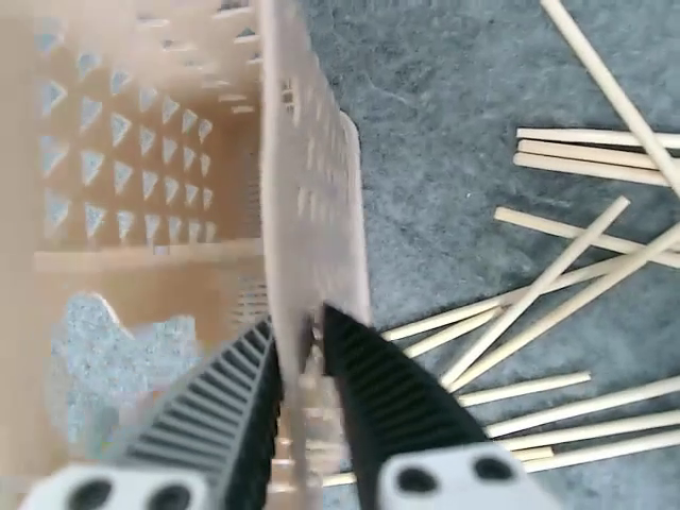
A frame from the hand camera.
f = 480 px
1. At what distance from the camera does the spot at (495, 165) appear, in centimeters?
23.1 centimeters.
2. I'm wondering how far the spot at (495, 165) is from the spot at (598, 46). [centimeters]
6.5 centimeters.
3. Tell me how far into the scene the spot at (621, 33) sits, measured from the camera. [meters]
0.206 meters.
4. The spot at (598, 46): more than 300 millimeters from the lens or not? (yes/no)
No.
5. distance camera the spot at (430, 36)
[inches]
9.1 inches.
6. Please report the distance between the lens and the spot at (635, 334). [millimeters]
223 millimeters.
